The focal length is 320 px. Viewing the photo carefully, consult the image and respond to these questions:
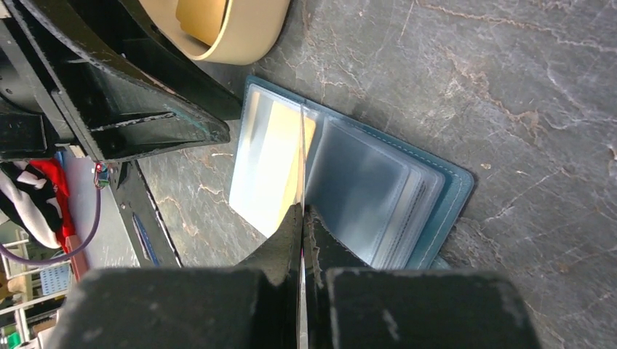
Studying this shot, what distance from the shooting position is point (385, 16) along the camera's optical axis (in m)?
0.15

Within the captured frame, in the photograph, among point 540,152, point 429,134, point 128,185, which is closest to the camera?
point 540,152

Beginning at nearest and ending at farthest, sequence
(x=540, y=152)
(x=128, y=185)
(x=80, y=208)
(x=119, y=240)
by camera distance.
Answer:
(x=540, y=152) → (x=128, y=185) → (x=119, y=240) → (x=80, y=208)

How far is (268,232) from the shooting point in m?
0.21

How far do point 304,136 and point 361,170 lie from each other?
0.04 m

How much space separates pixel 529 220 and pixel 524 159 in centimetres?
2.3

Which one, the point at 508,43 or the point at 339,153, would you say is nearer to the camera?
the point at 508,43

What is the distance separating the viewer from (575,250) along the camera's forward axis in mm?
110

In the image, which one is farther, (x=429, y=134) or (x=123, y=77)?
(x=123, y=77)

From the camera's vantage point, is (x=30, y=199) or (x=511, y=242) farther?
(x=30, y=199)

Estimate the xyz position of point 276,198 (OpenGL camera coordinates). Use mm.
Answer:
(-19, -15, -196)

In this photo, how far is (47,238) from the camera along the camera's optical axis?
760 mm

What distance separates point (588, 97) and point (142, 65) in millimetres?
240

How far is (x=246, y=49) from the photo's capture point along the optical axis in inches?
7.31

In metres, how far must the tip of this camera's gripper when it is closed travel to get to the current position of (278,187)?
0.05

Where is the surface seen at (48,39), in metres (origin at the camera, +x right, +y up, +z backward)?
(-0.133, 0.070, -0.160)

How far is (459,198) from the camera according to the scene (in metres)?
0.13

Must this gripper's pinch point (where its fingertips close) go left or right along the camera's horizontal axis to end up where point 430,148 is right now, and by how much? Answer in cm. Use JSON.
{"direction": "right", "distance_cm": 5.7}

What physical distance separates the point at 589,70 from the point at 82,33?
8.76 inches

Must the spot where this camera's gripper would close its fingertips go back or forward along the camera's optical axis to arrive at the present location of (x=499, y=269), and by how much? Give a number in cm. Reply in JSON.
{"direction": "back", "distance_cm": 2.2}

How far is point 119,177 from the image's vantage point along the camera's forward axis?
0.44m

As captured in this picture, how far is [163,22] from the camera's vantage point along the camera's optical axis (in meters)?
0.22

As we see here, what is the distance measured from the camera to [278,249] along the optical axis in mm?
90

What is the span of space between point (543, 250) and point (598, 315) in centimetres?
2.5

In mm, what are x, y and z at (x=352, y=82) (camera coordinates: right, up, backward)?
(24, 49, -166)

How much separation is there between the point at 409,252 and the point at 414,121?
0.201 ft

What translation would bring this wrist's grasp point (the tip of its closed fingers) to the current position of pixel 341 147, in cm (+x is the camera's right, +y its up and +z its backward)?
(1.9, 3.1, -0.8)
